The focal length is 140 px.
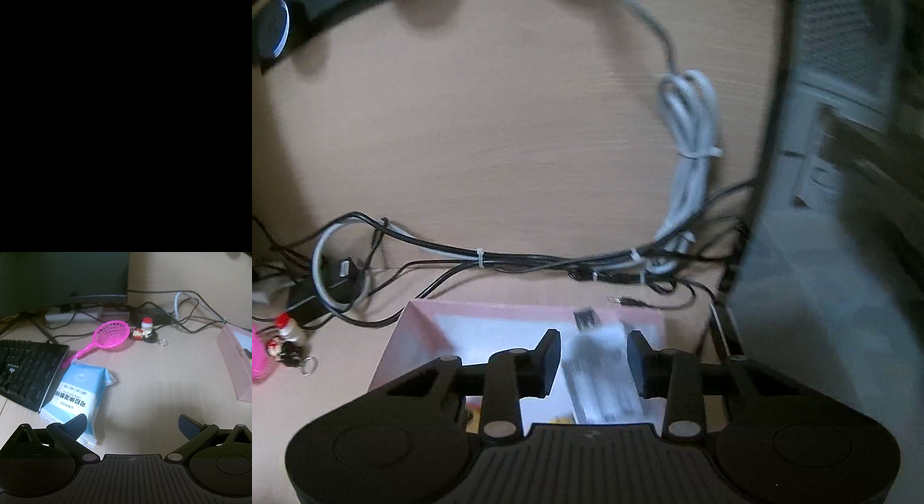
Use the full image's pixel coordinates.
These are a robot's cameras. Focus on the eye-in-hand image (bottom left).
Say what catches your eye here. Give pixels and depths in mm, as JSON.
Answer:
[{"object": "pink toy strainer", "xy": [110, 333], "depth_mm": 269}, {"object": "monitor", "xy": [54, 277], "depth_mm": 207}, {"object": "power strip", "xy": [85, 316], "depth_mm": 323}, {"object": "pink box", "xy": [234, 360], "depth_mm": 224}, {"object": "blue-and-white wipes pack", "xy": [77, 391], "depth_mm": 167}, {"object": "black keyboard", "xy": [19, 372], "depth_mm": 191}]

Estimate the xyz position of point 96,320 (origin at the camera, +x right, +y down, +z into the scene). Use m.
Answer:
(-0.072, -0.140, 0.334)

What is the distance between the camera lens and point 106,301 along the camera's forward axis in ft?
0.808

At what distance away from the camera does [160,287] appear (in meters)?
0.314

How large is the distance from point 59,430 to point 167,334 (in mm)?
297

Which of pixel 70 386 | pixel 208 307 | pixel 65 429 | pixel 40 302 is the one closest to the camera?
pixel 65 429

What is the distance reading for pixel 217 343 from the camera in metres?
0.301

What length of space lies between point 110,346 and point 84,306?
17.2 cm

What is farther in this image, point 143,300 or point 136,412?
point 143,300

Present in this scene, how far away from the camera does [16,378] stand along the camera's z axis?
185 millimetres

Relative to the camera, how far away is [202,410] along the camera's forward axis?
0.190 m

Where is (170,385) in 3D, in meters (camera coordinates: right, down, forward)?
(0.069, 0.012, 0.220)

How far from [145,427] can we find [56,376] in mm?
160

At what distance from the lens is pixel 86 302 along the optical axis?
0.815 ft

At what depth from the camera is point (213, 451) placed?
56mm

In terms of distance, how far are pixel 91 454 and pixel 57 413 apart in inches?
4.32

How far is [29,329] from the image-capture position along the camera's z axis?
32.3cm

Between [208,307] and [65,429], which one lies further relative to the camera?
[208,307]
